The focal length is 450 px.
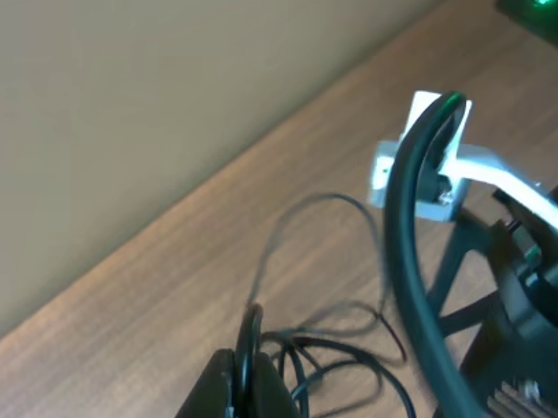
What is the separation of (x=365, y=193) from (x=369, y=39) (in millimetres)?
249

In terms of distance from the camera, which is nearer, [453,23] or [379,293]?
[379,293]

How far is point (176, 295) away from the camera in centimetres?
48.1

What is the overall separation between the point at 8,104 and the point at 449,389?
14.95 inches

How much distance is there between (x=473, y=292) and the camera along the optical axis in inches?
17.03

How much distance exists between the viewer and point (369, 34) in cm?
62.7

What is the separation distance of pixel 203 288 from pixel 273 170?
170mm

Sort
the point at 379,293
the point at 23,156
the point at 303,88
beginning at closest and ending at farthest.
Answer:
the point at 23,156, the point at 379,293, the point at 303,88

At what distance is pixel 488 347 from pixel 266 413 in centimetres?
12.1

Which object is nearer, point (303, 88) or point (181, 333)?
point (181, 333)

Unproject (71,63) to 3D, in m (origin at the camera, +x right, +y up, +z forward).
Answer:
(-0.178, 0.125, 0.370)

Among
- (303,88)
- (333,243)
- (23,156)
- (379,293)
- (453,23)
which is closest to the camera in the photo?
(23,156)

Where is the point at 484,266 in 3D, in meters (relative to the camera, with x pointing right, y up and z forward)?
(0.199, -0.056, 0.445)

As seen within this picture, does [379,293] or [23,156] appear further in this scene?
[379,293]

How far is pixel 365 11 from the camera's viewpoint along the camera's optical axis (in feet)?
1.94

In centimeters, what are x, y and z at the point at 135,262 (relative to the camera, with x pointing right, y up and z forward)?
(-17.0, -6.3, 51.1)

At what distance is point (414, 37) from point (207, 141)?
33.4 cm

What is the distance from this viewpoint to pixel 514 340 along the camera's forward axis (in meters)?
0.15

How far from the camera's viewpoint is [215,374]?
0.256 ft

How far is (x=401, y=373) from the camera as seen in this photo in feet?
1.32

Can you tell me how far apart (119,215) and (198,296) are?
0.14 m

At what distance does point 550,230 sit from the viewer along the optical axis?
0.552 feet

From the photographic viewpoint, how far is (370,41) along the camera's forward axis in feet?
2.08
